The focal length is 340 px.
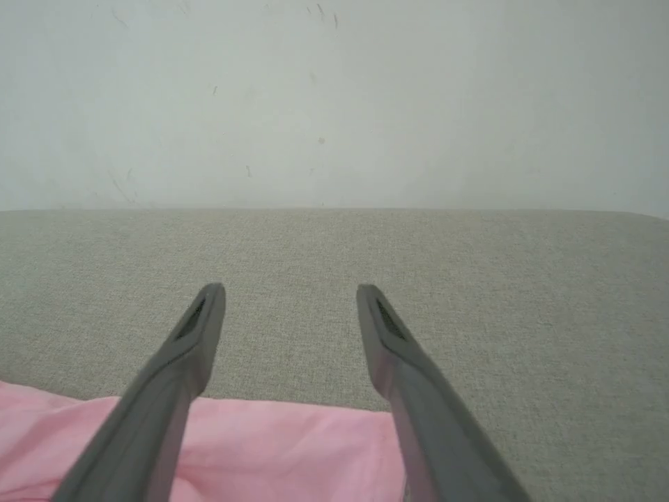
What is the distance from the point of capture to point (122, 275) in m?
0.308

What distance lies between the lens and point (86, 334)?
24.8cm

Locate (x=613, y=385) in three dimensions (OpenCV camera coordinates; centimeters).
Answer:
(17.2, 8.3, 22.7)

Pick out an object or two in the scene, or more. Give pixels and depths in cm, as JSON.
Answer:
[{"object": "white wall", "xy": [295, 104], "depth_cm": 49.0}]

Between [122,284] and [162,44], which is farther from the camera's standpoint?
[162,44]

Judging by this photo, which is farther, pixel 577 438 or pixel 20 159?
pixel 20 159

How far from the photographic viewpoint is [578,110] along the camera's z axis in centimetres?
47.4

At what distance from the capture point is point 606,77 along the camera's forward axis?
1.466 feet

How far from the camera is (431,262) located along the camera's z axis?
1.069 ft

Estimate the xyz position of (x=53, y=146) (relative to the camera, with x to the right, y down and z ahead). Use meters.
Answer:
(-0.504, -0.189, 0.553)

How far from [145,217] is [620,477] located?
48.6 cm

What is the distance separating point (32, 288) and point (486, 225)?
0.464 m

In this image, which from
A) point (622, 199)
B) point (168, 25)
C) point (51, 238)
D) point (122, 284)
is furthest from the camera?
point (622, 199)

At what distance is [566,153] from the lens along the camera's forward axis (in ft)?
1.675

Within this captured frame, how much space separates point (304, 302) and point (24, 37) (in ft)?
1.950

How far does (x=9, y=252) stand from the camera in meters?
0.357

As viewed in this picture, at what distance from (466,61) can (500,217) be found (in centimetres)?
20.5

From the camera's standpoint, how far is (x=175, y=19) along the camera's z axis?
0.428 metres
